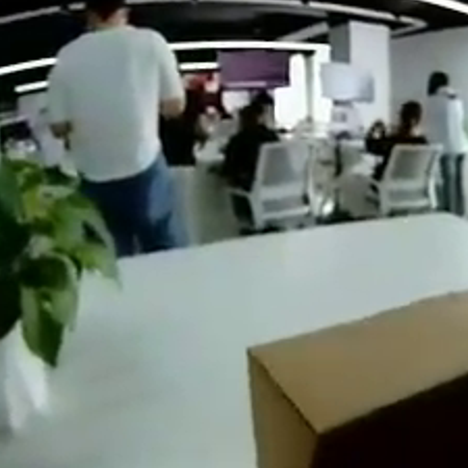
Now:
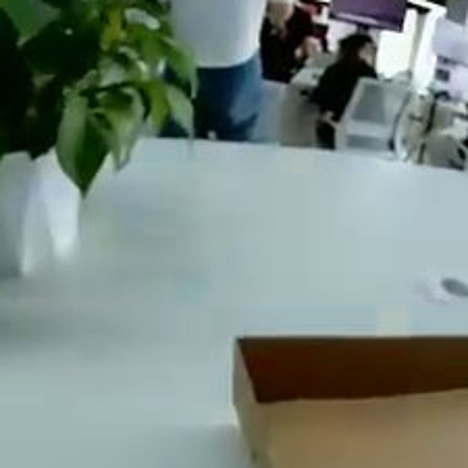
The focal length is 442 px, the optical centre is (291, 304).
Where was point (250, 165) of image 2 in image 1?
[183, 273]
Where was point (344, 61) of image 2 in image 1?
[244, 131]
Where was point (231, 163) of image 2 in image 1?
[165, 275]
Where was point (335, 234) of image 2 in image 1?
[263, 327]
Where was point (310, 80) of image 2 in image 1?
[216, 154]
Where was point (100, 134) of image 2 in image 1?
[49, 311]
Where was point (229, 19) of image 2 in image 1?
[128, 128]
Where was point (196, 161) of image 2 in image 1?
[131, 285]
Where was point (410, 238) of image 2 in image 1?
[329, 310]
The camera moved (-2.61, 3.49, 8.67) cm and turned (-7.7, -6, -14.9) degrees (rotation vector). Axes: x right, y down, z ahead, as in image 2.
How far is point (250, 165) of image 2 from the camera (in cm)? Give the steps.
In image 1: (183, 273)
Lens distortion: too large to triangulate
Depth by eye ≈ 77.2 cm
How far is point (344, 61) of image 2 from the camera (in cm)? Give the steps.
In image 1: (244, 131)
Lens distortion: too large to triangulate
Depth by eye ≈ 251.8 cm
